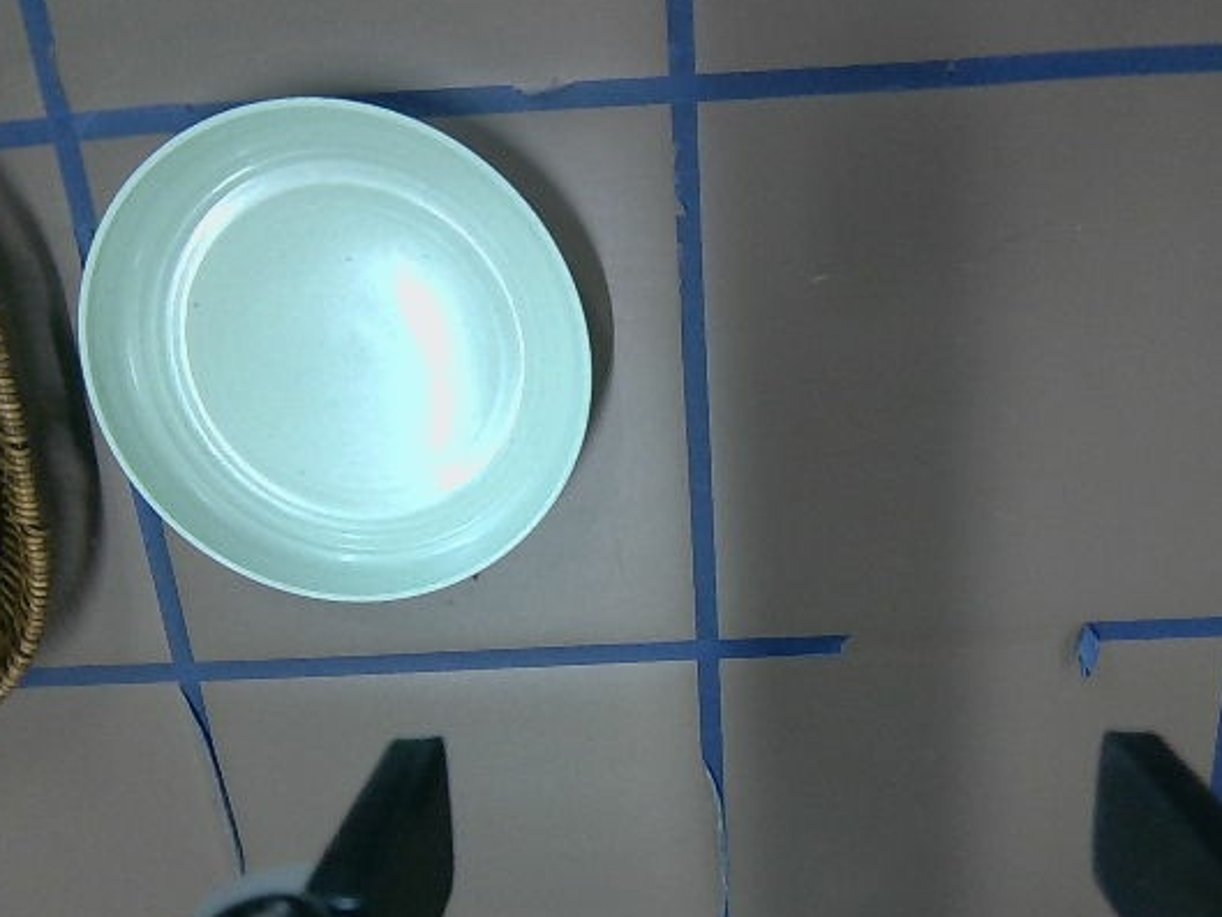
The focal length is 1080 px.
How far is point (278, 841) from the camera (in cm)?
52.3
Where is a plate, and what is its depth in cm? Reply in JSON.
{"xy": [333, 326], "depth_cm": 42.8}
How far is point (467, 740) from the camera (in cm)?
50.1
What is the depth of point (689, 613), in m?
0.478
